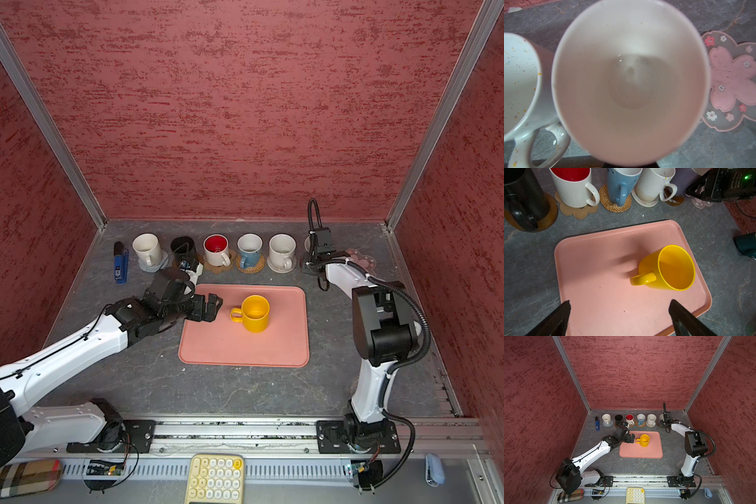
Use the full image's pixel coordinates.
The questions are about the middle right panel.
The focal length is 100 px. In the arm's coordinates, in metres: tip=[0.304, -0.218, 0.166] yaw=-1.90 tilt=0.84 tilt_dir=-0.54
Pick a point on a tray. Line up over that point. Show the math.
Tray: at (601, 268)
Where the gripper would land: (603, 295)
Error right in the image ≈ -0.008 m
Error up in the image ≈ 0.058 m
Image right, in the arm's axes = (cos(yaw), sin(yaw)) = (cos(-1.90), sin(-1.90)) = (-0.323, -0.946)
Image up, in the arm's axes = (-sin(yaw), cos(yaw)) = (0.946, -0.323)
Move = error right × image right + error up × image up = -0.008 × (-0.323, -0.946) + 0.058 × (0.946, -0.323) = (0.057, -0.011) m
Goal = tip + move = (0.304, -0.218) + (0.057, -0.011) = (0.361, -0.229) m
Distance to move = √(0.057² + (-0.011)²) = 0.058 m
Lined up already (within 0.02 m)? 0.058 ≥ 0.02, so no
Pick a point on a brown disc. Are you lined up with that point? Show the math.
Brown disc: at (674, 200)
Where the gripper would land: (603, 295)
Error right in the image ≈ 0.248 m
Error up in the image ≈ 0.299 m
Image right, in the arm's axes = (cos(yaw), sin(yaw)) = (cos(-1.90), sin(-1.90)) = (-0.323, -0.946)
Image up, in the arm's axes = (-sin(yaw), cos(yaw)) = (0.946, -0.323)
Move = error right × image right + error up × image up = 0.248 × (-0.323, -0.946) + 0.299 × (0.946, -0.323) = (0.203, -0.331) m
Goal = tip + move = (0.304, -0.218) + (0.203, -0.331) = (0.507, -0.549) m
Distance to move = √(0.203² + (-0.331)²) = 0.388 m
Lined up (within 0.02 m)? 0.388 ≥ 0.02, so no
